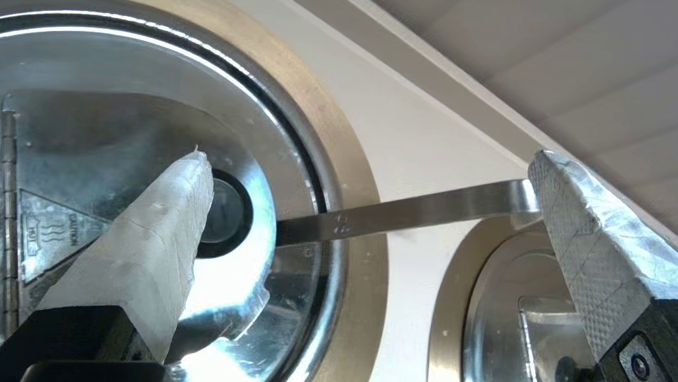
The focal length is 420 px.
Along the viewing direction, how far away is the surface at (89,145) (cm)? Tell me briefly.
The surface at (89,145) appears at a camera distance of 19.9 centimeters.

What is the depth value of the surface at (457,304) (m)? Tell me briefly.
The camera is separated from the surface at (457,304) by 0.303 meters.

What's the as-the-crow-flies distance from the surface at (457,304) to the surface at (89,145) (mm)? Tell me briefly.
The surface at (457,304) and the surface at (89,145) are 253 millimeters apart.

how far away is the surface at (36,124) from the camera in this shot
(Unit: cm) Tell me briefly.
The estimated depth of the surface at (36,124) from the camera is 19.0 centimeters.

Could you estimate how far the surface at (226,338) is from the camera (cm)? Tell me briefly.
The camera sees the surface at (226,338) at a depth of 20.7 centimeters.

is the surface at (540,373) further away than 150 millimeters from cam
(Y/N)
Y.

